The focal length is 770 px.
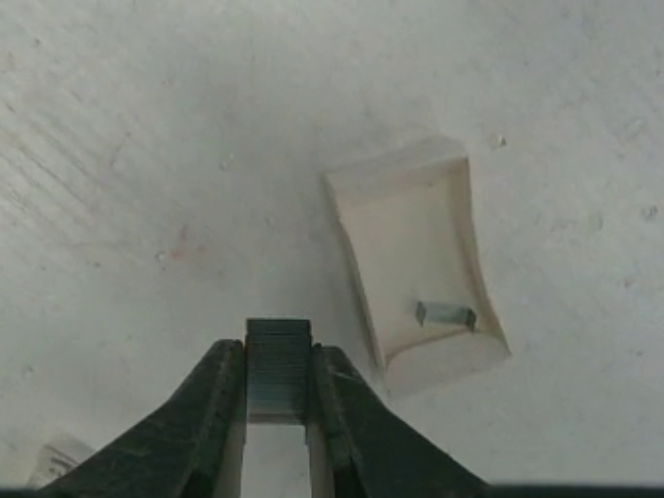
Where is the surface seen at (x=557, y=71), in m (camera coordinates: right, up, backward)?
(0.051, 0.040, -0.177)

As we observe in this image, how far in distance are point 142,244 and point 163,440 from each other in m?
0.090

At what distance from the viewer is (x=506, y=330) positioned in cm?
19.2

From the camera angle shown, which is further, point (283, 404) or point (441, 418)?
point (441, 418)

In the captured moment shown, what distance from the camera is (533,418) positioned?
0.200m

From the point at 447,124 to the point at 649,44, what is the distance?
1.94 inches

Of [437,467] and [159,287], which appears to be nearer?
[437,467]

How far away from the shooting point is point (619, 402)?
20.2 cm

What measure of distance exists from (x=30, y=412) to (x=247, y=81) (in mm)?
95

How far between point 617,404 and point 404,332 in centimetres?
6.1

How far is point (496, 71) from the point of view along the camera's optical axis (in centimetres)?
17.5

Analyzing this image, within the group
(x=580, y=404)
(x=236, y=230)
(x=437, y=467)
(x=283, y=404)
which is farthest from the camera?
(x=580, y=404)

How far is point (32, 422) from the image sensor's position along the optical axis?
183 mm

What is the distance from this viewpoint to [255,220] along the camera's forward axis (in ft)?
0.580

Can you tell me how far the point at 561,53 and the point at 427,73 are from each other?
3.1 cm

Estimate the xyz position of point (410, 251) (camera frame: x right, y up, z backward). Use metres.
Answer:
(0.018, -0.001, -0.184)

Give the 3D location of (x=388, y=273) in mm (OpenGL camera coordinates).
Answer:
(13, -6, -185)

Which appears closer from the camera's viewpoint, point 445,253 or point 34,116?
point 34,116

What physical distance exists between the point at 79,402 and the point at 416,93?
108 millimetres

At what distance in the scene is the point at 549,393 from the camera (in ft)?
0.652

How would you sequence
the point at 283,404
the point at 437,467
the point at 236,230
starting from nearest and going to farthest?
the point at 437,467 < the point at 283,404 < the point at 236,230

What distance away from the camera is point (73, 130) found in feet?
0.545

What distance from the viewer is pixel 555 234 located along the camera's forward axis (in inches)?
7.38
